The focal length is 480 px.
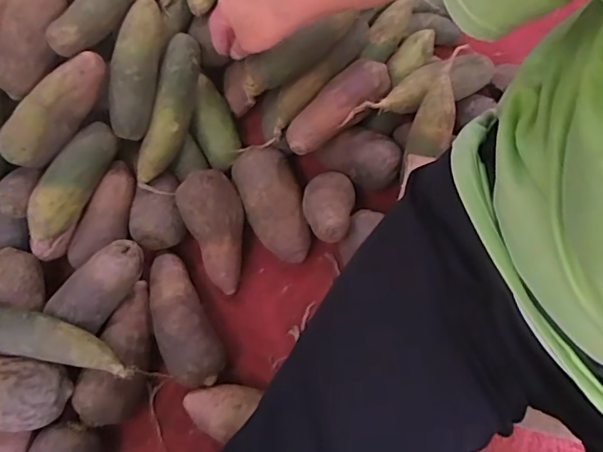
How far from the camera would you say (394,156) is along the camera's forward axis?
2.186 ft

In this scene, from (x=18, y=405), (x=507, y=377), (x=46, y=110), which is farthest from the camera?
(x=46, y=110)

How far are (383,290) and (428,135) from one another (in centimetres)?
32.4

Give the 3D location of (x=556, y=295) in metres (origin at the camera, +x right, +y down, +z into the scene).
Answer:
(0.151, 0.041, 0.282)

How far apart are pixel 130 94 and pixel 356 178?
322 millimetres

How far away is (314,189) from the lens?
2.077ft

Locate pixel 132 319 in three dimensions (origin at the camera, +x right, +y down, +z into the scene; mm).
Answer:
(-219, 121, 617)

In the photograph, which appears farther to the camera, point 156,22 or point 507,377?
point 156,22

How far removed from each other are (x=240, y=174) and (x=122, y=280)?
20.8 centimetres

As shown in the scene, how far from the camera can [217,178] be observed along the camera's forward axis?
632 millimetres

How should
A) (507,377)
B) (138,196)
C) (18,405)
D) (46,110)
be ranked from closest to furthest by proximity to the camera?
(507,377) → (18,405) → (46,110) → (138,196)

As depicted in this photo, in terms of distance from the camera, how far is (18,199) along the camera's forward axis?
618 millimetres

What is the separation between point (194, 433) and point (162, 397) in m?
0.06

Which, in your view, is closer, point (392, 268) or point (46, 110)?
point (392, 268)

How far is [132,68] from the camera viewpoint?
610mm

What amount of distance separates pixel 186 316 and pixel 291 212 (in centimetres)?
19.2

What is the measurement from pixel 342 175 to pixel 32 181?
0.42 meters

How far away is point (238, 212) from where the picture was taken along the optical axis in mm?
643

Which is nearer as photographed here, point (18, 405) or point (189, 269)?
point (18, 405)

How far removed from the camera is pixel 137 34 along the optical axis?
615 mm

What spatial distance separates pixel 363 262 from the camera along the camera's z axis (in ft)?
1.28

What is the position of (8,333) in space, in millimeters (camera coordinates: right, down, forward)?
(-341, 125, 553)

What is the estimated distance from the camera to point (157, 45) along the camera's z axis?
2.045 ft
